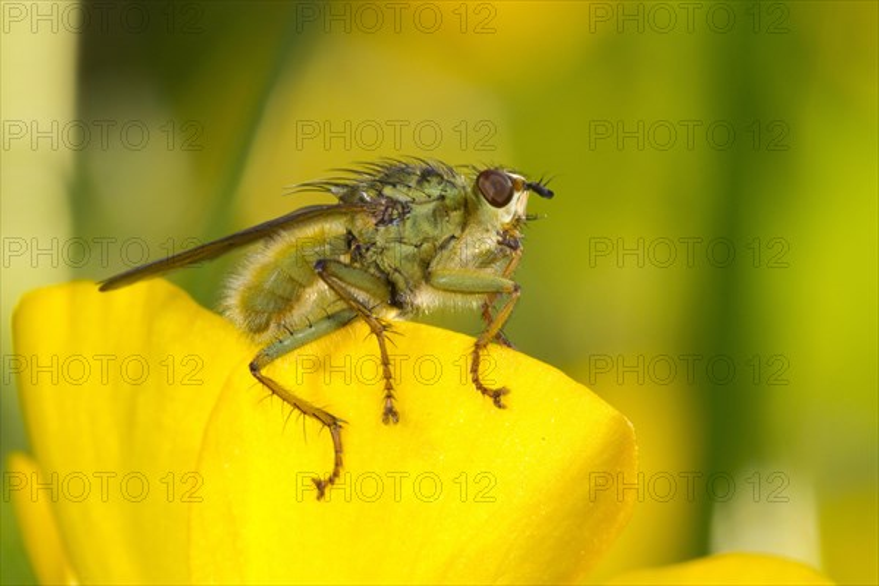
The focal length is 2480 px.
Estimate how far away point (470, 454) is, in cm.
5.1
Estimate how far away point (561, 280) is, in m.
0.062
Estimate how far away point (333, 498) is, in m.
0.053
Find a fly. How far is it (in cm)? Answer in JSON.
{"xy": [372, 264], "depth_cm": 6.3}
